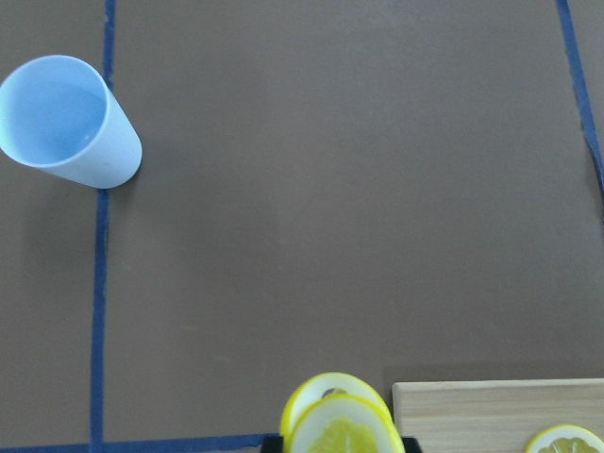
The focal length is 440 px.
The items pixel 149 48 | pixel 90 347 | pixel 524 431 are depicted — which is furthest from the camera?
pixel 149 48

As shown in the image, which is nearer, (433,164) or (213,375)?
(213,375)

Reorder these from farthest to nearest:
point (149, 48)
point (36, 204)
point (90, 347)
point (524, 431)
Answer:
point (149, 48) → point (36, 204) → point (90, 347) → point (524, 431)

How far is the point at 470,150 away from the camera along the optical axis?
0.350 metres

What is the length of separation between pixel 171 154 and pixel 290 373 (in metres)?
0.197

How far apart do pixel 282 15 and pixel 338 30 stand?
51 mm

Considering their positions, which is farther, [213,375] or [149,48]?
[149,48]

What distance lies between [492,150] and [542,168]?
41 mm

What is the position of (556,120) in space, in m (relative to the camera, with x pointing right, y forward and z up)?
(0.205, 0.352, 0.085)

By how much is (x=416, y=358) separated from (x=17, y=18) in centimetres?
44.8

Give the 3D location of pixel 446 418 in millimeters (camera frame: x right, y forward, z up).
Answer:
(97, 294, -130)

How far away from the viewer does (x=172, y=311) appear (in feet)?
1.088

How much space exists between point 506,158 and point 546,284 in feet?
0.336

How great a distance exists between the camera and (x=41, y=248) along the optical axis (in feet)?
1.132

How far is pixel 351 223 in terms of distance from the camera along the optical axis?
34.1 centimetres

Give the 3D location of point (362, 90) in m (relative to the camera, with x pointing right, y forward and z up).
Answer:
(0.050, 0.363, 0.112)

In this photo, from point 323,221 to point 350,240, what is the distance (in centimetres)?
2.6

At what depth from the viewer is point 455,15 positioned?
1.227 feet

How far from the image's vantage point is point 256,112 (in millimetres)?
363

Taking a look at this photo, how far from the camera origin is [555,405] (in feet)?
0.961

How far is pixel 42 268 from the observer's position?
0.342 meters

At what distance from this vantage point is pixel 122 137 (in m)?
0.309

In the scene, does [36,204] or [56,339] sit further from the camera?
[36,204]
